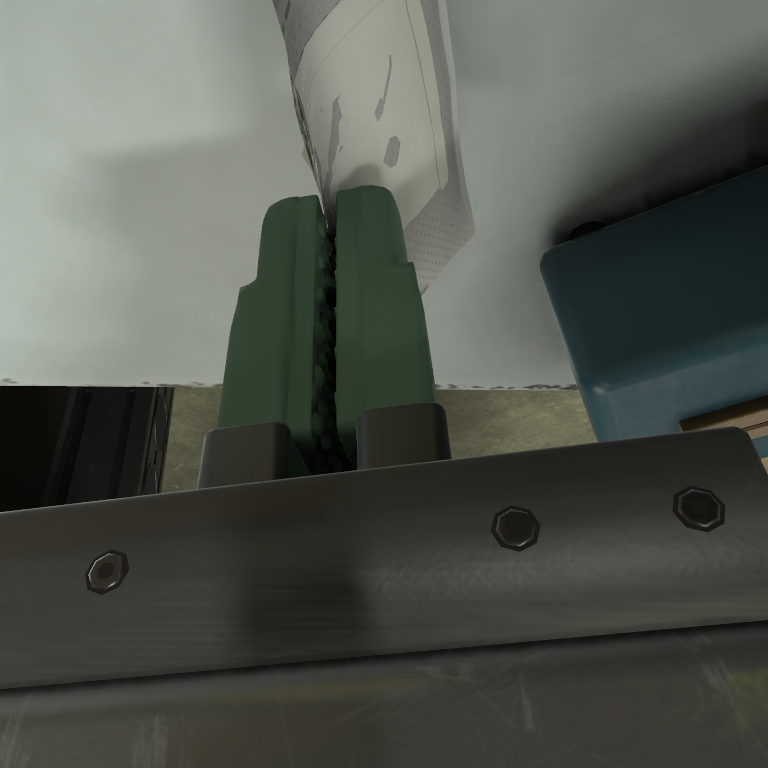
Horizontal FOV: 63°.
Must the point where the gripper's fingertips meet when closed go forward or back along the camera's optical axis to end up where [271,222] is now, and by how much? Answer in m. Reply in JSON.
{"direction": "back", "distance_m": 0.019}

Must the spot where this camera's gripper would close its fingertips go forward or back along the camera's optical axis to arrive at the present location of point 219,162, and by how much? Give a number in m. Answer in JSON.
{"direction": "forward", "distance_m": 0.062}

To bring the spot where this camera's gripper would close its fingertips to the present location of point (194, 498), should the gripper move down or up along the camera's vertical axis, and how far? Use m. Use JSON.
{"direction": "down", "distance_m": 0.037}

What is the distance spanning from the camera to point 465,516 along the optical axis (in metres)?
0.064

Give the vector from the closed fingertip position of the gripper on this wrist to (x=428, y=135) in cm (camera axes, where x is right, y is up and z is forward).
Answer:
(1.7, 3.1, 0.9)

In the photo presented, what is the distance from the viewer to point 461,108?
185 mm

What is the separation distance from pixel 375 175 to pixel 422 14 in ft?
0.108

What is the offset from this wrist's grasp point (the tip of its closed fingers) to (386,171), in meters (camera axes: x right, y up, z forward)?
(0.008, 0.020, 0.000)

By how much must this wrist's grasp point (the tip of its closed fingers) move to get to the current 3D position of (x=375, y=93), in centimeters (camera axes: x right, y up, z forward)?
(0.6, 3.1, -1.1)

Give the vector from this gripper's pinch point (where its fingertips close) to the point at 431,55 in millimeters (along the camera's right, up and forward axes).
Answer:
(17, 45, 2)

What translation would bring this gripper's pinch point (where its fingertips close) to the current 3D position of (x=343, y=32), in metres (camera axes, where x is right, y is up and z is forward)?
(0.001, 0.035, -0.023)

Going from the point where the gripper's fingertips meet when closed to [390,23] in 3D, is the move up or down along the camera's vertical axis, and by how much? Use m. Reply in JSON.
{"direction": "up", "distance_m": 0.043}

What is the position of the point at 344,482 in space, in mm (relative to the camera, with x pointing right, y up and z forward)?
(-4, -11, 69)

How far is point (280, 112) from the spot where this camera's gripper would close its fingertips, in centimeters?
7.8

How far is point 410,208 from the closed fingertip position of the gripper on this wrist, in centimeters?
2.6

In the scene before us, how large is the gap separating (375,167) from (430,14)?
34mm

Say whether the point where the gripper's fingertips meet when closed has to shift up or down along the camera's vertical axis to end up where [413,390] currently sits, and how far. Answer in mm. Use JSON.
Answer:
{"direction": "down", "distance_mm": 25}

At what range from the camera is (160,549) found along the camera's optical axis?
0.068 metres

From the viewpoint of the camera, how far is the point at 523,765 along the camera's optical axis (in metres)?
0.050

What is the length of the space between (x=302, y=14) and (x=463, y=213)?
0.275 feet
